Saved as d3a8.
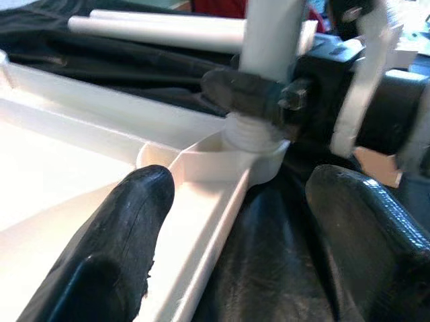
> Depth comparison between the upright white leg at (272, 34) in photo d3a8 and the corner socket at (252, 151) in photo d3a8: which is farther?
corner socket
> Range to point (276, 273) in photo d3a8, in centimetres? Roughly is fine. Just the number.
17
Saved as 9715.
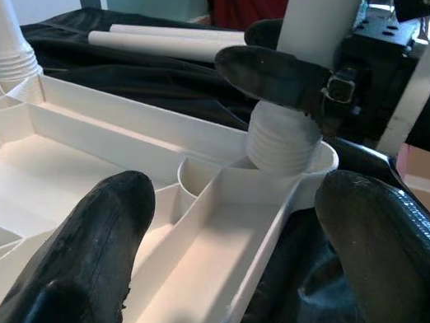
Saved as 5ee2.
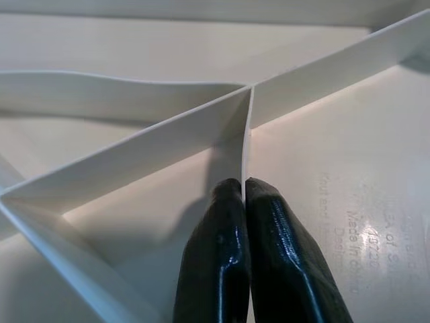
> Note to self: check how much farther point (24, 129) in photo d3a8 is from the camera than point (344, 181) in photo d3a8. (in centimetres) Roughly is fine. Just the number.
16
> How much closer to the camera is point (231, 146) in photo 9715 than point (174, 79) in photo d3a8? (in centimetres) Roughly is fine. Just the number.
7
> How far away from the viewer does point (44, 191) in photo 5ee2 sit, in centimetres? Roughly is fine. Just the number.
10
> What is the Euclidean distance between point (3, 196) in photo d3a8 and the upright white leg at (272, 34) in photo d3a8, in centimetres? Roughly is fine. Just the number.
21
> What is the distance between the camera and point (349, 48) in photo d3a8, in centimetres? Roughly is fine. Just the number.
15
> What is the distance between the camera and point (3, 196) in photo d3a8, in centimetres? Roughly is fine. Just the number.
19
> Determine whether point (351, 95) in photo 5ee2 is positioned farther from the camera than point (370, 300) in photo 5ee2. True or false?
True
